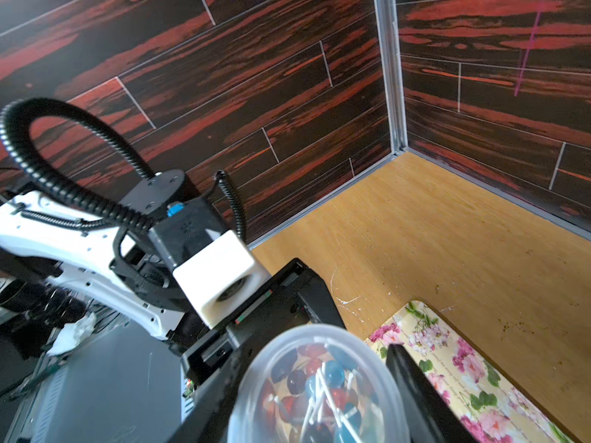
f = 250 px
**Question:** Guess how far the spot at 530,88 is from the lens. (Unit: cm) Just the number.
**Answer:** 41.2

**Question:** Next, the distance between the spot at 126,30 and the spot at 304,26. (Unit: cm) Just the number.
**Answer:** 37.7

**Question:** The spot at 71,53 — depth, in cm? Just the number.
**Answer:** 49.4

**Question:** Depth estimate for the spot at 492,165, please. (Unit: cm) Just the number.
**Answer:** 56.5

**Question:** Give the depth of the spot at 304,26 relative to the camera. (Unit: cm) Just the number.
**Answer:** 60.0

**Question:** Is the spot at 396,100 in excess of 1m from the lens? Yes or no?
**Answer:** No.

